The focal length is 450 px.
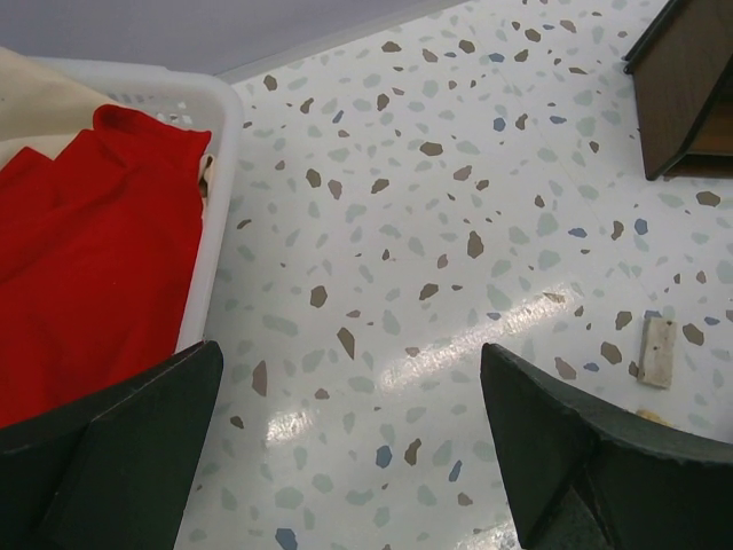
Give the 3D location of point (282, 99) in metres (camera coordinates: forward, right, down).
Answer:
(0.437, -0.090, -0.176)

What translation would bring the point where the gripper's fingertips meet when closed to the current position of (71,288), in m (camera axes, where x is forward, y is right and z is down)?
(0.084, -0.151, -0.019)

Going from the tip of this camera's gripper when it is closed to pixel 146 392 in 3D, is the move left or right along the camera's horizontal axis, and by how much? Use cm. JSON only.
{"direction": "left", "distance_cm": 4.2}

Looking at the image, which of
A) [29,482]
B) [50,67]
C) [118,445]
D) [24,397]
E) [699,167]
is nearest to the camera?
[29,482]

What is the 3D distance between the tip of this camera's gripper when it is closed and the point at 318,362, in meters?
0.214

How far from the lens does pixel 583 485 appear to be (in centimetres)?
7.8

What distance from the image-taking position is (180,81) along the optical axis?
31.5 centimetres

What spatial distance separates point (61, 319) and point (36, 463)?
194mm

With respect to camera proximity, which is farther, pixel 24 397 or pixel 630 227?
pixel 630 227

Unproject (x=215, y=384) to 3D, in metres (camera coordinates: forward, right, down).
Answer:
(0.143, -0.051, 0.034)

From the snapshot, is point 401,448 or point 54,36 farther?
point 54,36

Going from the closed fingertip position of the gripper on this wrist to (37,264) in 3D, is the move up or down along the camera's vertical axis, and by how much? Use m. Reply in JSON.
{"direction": "up", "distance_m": 0.032}

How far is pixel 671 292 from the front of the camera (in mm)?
370

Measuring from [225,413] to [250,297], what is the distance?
94mm

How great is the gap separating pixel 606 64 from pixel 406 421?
0.402 metres

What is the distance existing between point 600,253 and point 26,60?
1.503 feet

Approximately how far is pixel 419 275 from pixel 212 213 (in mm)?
175

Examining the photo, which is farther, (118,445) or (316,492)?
(316,492)

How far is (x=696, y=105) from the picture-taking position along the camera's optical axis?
340 mm

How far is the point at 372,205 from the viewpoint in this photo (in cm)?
39.9

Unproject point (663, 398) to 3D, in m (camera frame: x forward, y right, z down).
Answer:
(0.343, 0.225, 0.093)

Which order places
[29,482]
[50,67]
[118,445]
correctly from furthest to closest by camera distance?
1. [50,67]
2. [118,445]
3. [29,482]

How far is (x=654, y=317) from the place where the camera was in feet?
1.158

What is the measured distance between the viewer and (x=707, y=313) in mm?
364

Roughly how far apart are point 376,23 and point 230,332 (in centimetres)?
35.3

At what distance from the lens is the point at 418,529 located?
31.7cm

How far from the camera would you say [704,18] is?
33.9 cm
